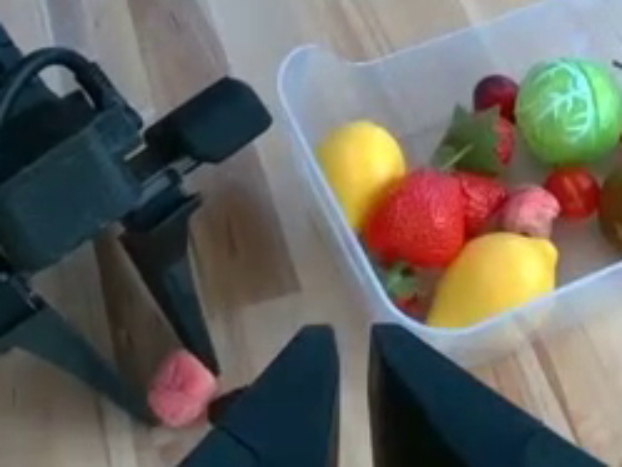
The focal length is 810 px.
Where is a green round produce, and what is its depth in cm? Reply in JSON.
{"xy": [570, 101], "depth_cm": 36.3}
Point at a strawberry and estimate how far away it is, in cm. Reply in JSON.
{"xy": [413, 231], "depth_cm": 35.0}
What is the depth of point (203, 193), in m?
0.399
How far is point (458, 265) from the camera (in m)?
0.336
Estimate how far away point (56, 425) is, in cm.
34.3
